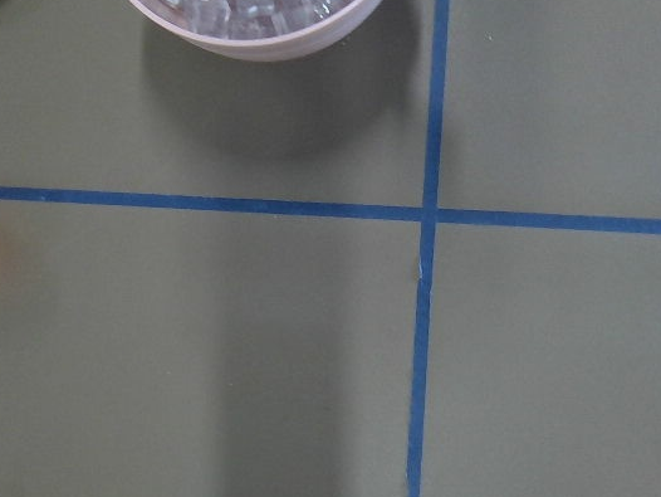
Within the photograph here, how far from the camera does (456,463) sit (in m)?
0.394

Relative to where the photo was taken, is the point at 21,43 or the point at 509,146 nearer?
the point at 509,146

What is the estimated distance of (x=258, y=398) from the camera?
412mm

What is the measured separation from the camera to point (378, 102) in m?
0.418

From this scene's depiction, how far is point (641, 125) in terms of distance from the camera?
0.397 meters

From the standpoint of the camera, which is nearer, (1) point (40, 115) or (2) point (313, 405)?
(2) point (313, 405)

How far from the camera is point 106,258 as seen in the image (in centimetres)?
43.2

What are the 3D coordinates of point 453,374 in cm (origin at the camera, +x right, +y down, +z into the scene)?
(8.4, 8.7, 39.9)

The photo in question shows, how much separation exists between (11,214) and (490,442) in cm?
39.1

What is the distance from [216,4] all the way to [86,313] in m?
0.240

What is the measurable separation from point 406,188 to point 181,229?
0.167 metres

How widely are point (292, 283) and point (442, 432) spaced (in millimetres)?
147

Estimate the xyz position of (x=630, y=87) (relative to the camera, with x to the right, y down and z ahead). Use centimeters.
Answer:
(20.4, -11.0, 40.0)

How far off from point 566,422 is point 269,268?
8.99 inches

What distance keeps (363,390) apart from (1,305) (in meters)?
0.282

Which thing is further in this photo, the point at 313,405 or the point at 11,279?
the point at 11,279

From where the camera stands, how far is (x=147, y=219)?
0.431 meters

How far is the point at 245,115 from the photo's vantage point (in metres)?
0.428

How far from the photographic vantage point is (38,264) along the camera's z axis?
17.24 inches

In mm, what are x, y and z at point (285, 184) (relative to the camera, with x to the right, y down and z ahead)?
(-32, -46, 421)

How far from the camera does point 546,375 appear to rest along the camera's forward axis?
0.392 meters
